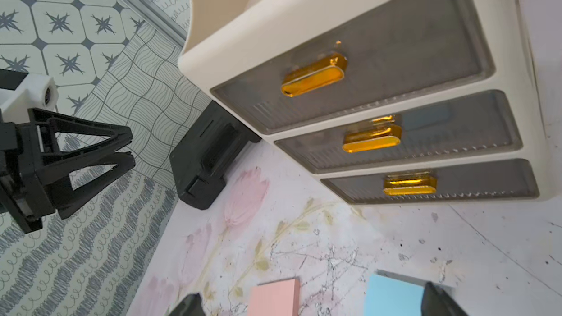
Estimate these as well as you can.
Q: are my fingertips left of the bottom drawer located at 502,179?
A: No B: Yes
A: B
Q: Moving the bottom drawer located at 502,179 toward the gold drawer knob located at 325,71: is that a move to the left or to the right in this view?
A: left B: right
A: A
Q: To reach the bottom drawer located at 502,179 in this image, which way should the gold drawer knob located at 325,71 go vertically?
A: down B: up
A: A
Q: do the fingertips undershoot the gold drawer knob located at 325,71 when the gripper goes 280 mm forward?
A: No B: Yes
A: A
Q: Assess: does a 300 mm forward motion of the gripper leave the fingertips short of the bottom drawer located at 502,179?
A: No B: Yes
A: A
